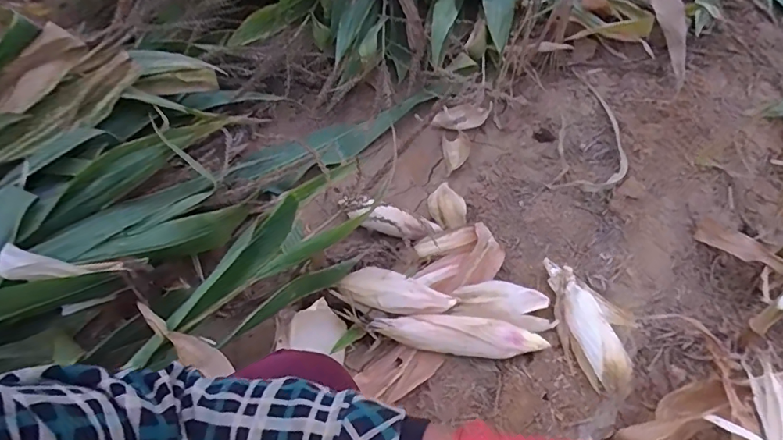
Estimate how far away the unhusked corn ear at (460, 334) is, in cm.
79.9
